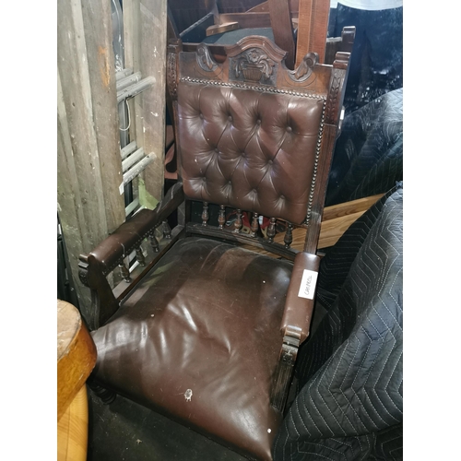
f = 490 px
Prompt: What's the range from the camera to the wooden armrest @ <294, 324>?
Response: 4.0 feet.

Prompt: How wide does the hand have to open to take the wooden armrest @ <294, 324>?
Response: 0.2 feet.

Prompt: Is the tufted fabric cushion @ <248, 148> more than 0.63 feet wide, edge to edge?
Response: Yes.

